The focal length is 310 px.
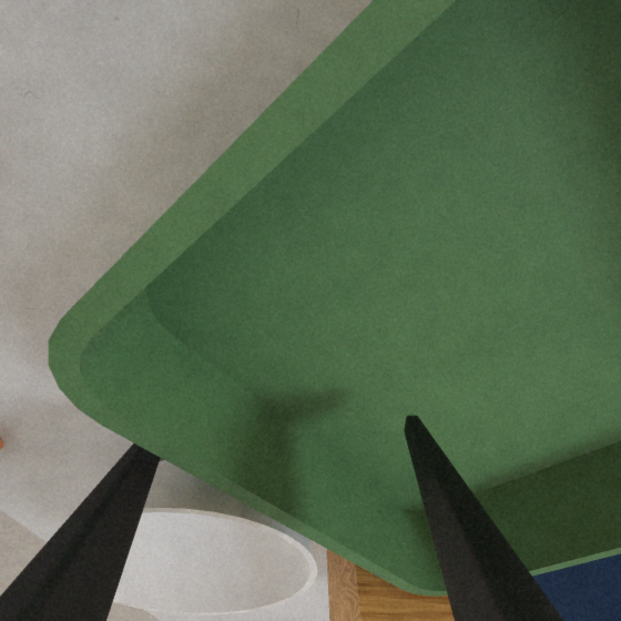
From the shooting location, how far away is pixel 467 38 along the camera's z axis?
66 mm

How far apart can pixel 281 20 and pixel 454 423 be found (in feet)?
0.47

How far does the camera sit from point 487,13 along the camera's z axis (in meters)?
0.06

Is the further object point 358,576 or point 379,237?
point 358,576

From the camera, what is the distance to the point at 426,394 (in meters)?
0.12

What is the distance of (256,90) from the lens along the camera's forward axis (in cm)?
7.2

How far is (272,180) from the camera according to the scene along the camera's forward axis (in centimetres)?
8.0

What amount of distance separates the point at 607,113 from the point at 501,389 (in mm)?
91

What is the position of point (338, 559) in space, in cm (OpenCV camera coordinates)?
(1.6, 14.2, 18.0)

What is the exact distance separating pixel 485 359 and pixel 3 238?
158 millimetres

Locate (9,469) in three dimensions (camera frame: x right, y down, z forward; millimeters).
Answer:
(-145, 77, 152)

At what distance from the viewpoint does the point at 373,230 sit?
0.287 feet

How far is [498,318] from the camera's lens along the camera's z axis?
0.10m

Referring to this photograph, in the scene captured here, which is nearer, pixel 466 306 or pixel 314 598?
pixel 466 306

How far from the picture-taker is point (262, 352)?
11.0cm

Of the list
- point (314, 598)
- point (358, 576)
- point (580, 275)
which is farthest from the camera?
point (314, 598)

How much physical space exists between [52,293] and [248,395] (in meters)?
0.07
